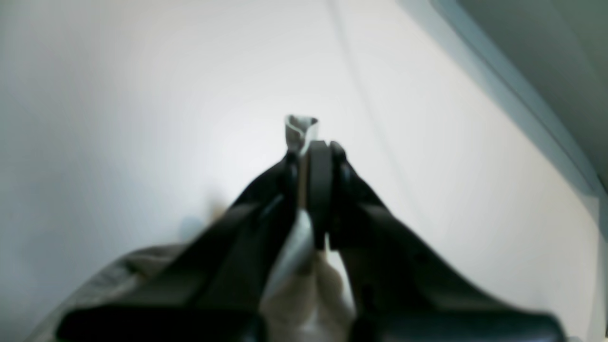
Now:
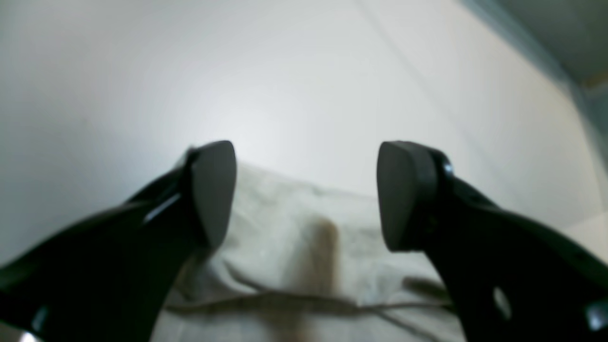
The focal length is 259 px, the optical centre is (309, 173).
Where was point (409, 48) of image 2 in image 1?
[401, 154]
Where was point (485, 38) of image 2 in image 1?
[505, 144]
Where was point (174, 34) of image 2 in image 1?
[131, 129]
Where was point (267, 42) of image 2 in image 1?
[232, 141]
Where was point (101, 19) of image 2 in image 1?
[62, 109]
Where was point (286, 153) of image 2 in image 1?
hidden
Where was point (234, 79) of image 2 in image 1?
[178, 183]
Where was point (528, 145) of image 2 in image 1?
[519, 281]
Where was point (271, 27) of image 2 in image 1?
[243, 124]
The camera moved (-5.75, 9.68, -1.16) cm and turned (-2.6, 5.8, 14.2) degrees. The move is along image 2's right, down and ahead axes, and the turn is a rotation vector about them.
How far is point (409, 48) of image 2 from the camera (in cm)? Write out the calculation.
Match in image 1: (401, 154)
Lens distortion: small
With the camera's turn undone = (401, 154) rotated by (2.6, -5.8, -14.2) degrees = (364, 125)
Disparity in y = 125 - 48 = 77 px
Pixels from centre = 125 - 173 = -48 px
Depth = (focal length * move down - pixels from centre * move ahead) / disparity = (259 * 9.68 - (-48) * (-1.16)) / 77 = (2507.12 - 55.68) / 77 = 2451.44 / 77 = 31.8 cm
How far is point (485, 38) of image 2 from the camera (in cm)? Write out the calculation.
Match in image 1: (505, 144)
Lens distortion: small
With the camera's turn undone = (505, 144) rotated by (2.6, -5.8, -14.2) degrees = (455, 93)
Disparity in y = 93 - 38 = 55 px
Pixels from centre = 93 - 173 = -80 px
Depth = (focal length * move down - pixels from centre * move ahead) / disparity = (259 * 9.68 - (-80) * (-1.16)) / 55 = (2507.12 - 92.8) / 55 = 2414.32 / 55 = 43.9 cm
